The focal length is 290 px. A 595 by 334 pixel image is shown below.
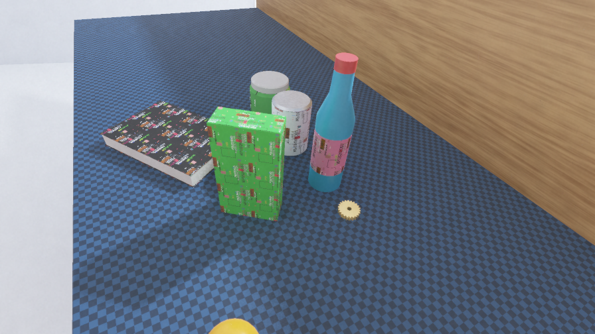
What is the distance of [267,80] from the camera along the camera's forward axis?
588 mm

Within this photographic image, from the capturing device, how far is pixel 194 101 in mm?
718

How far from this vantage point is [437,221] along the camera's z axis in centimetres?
49.1

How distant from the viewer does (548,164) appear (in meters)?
0.50

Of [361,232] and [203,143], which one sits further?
[203,143]

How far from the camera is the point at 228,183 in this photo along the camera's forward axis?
1.396 ft

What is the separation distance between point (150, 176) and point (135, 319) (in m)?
0.25

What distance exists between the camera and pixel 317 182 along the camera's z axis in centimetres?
51.4

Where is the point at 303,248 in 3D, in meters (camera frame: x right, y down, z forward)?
(0.009, 0.120, 0.436)

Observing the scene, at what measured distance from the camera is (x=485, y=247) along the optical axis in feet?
1.50

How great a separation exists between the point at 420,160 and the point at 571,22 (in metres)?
0.30

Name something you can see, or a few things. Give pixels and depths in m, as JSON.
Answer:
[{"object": "box", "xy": [248, 161], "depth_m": 0.390}, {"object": "book", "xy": [165, 141], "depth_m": 0.552}, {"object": "gear", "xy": [347, 213], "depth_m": 0.479}, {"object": "bottle", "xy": [334, 127], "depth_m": 0.430}]

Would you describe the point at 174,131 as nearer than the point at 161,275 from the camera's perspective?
No

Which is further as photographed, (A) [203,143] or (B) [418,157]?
(B) [418,157]

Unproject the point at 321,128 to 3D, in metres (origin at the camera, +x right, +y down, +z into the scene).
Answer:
(0.036, -0.057, 0.443)

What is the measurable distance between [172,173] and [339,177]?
0.966 ft

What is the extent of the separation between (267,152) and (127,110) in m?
0.47

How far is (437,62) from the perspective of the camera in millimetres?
632
